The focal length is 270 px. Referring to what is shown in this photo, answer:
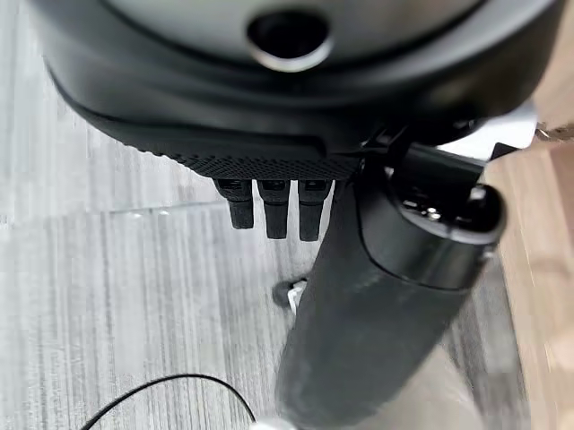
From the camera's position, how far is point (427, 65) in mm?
46

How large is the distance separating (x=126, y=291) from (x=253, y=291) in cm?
25.2

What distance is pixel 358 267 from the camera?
0.070 meters

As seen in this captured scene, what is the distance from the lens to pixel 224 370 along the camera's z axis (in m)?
0.542

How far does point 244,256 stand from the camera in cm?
57.2

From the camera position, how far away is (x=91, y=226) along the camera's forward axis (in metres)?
0.558

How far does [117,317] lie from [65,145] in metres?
0.378

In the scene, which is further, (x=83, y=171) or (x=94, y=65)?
(x=83, y=171)

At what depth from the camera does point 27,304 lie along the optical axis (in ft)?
1.736

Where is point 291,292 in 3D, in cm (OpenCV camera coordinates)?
(-1.5, 13.7, 55.9)

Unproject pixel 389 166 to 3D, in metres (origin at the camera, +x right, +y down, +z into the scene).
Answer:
(0.022, -0.014, 0.065)

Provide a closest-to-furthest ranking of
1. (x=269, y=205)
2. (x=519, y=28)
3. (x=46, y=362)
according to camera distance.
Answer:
(x=519, y=28) < (x=269, y=205) < (x=46, y=362)

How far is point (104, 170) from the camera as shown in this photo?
0.574m

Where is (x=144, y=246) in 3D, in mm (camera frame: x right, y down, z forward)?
(-315, 43, 561)

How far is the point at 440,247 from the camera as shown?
2.28 inches

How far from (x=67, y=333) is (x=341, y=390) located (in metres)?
0.652

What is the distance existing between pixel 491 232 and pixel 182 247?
0.582 meters

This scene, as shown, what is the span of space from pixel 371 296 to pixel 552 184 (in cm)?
70.8

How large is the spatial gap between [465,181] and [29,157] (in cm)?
79.6

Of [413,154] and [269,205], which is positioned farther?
[269,205]

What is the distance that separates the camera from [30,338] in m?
0.522

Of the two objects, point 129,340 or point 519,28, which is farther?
point 129,340

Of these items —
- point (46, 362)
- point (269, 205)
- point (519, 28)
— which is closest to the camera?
point (519, 28)
